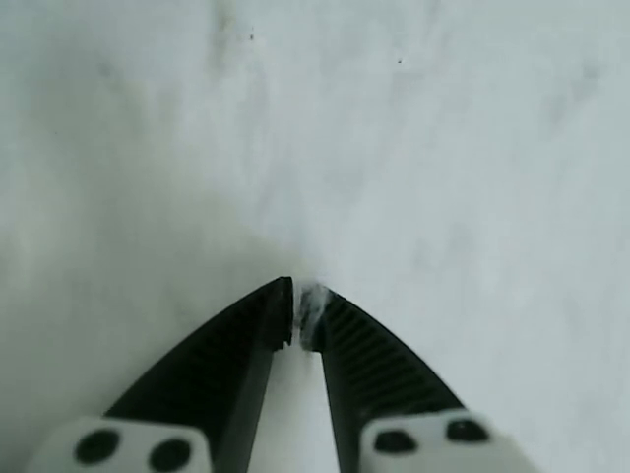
Query: Give the 3D distance separating the surface at (69, 198) and the surface at (582, 211). No need to be exact.
Result: 0.16 m
Query: Find the depth of the surface at (69, 198). No need to be exact.
Result: 0.14 m
Query: please estimate depth for the surface at (245, 204)
No need to be exact.
Result: 0.14 m
Query: Quick one: depth of the surface at (297, 295)? No need to be exact.
Result: 0.14 m
Query: Find the distance between the surface at (148, 71) and the camera. No need to be exact.
Result: 0.15 m
Query: The surface at (157, 309) is how far from the camera? No need to be exact.
Result: 0.14 m
Query: What's the range from the camera to the surface at (582, 211)? No need to be exact.
Result: 0.14 m
